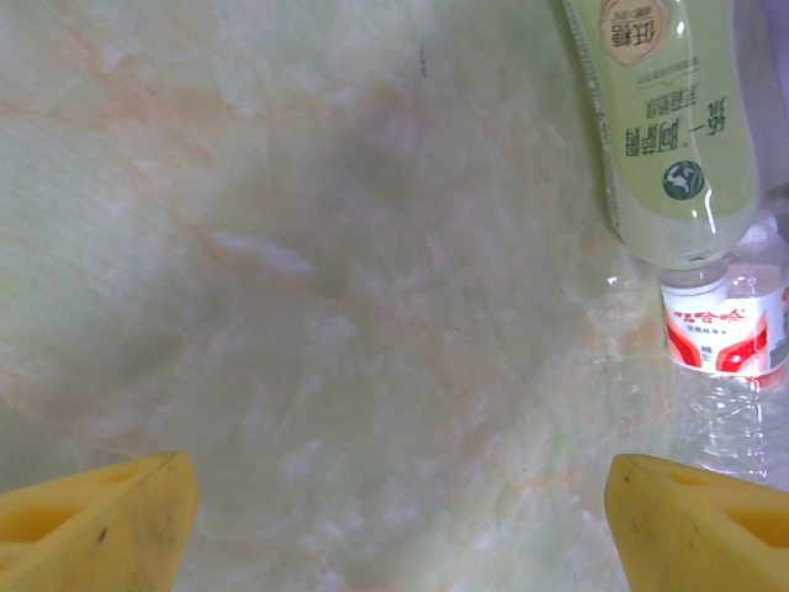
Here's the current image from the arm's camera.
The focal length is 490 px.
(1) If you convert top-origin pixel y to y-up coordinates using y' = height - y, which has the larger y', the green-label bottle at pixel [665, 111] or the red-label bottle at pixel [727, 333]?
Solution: the green-label bottle
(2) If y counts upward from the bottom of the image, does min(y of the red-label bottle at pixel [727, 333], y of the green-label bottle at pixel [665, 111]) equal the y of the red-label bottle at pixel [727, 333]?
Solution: yes
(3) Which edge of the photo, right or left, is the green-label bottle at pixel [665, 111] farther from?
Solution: left
